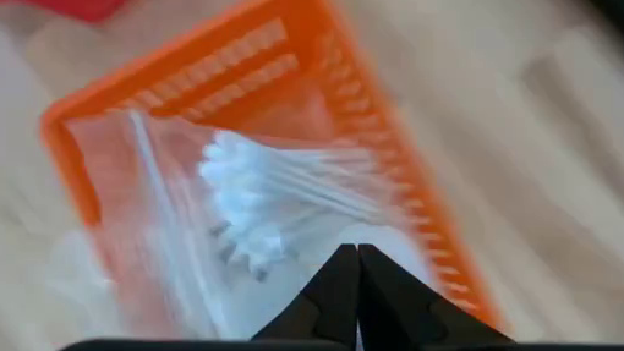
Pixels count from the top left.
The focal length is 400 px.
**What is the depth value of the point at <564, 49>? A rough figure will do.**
Roughly 184 millimeters from the viewpoint.

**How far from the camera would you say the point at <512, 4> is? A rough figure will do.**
About 187 millimeters from the camera.

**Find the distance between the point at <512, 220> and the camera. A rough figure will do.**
It's roughly 181 millimeters from the lens.

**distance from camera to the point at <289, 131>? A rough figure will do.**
The point at <289, 131> sits about 189 millimeters away.

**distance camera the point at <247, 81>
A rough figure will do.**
171 millimeters, roughly.

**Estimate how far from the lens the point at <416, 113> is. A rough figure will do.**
Maybe 187 millimeters.

